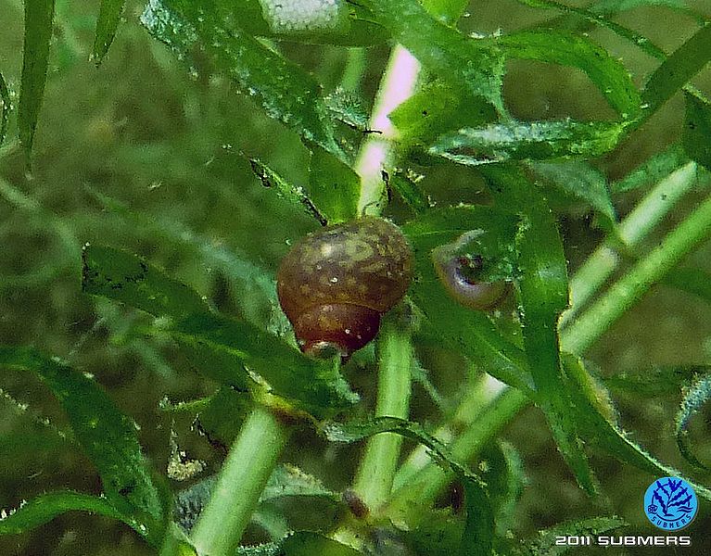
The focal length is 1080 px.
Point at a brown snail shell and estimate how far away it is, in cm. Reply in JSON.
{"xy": [343, 284], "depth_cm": 6.4}
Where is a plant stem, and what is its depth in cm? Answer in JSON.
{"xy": [387, 406], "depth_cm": 7.7}
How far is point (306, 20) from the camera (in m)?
0.063
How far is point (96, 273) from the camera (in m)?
0.062
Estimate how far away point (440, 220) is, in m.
0.068
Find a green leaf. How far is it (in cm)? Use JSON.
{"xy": [544, 311], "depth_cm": 6.4}
